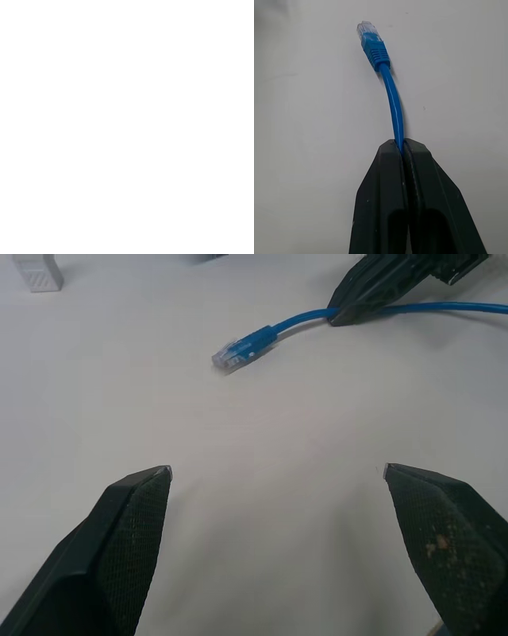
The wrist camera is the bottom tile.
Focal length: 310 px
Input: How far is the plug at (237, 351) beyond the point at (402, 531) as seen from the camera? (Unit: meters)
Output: 0.087 m
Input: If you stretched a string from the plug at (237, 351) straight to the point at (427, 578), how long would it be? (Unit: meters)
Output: 0.142 m
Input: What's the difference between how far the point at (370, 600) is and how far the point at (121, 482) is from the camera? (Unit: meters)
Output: 0.029 m
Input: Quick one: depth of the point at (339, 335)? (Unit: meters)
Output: 0.199 m
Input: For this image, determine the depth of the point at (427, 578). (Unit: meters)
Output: 0.076 m
